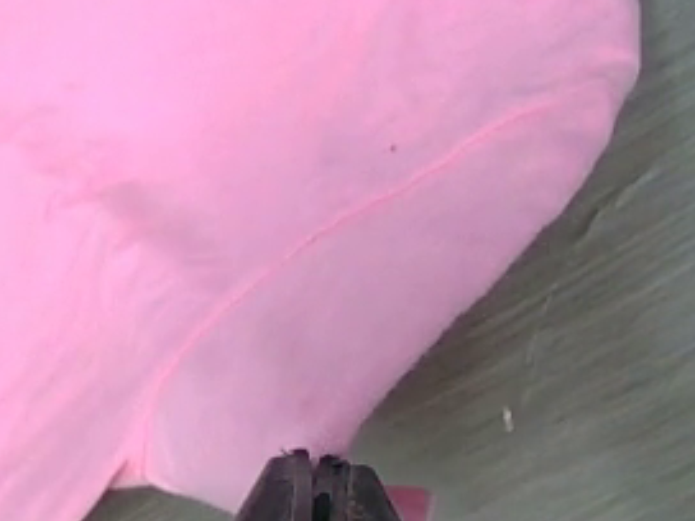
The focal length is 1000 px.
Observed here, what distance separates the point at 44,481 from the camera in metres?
0.439

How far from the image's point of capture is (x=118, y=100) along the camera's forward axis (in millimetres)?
439

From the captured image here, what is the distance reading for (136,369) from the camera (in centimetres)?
42.3

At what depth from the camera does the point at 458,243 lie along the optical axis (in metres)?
0.358

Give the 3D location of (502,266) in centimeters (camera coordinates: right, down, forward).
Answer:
(5.4, 0.3, 35.4)

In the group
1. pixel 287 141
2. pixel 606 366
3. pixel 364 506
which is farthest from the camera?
pixel 287 141

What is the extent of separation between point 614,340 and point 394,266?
8.4 cm

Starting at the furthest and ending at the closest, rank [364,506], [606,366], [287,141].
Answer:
[287,141], [606,366], [364,506]

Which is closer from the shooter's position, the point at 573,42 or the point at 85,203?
the point at 573,42

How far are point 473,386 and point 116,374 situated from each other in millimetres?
156

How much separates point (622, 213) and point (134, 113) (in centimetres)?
20.8

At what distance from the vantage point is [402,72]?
1.300ft

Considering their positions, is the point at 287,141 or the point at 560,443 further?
the point at 287,141

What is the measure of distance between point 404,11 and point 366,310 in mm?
120

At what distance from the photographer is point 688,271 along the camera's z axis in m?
0.354

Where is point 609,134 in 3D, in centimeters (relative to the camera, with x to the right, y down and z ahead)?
(9.1, -4.3, 35.6)

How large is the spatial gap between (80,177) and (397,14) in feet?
0.503

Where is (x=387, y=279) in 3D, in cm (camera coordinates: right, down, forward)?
(1.4, 0.7, 36.0)

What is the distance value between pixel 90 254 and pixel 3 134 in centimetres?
7.3

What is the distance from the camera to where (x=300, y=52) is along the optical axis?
412 millimetres

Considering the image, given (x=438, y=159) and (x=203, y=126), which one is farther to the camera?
(x=203, y=126)

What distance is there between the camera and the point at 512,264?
0.377m

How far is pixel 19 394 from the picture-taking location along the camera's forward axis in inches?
17.55
